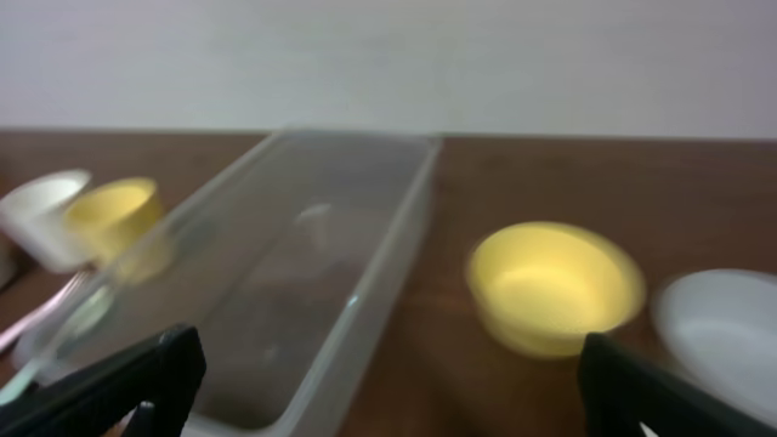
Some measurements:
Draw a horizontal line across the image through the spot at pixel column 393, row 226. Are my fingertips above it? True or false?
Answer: False
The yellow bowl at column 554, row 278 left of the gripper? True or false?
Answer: False
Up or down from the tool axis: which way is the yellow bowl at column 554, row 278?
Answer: Down
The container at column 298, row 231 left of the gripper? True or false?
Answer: True
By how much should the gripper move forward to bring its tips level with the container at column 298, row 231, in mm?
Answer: Approximately 331 millimetres
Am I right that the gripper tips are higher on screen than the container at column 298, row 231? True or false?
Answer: False
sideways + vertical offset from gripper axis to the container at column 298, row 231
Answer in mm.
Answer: Left: 102 millimetres, down: 131 millimetres
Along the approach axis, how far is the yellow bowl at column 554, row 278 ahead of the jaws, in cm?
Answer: Approximately 23.1 centimetres
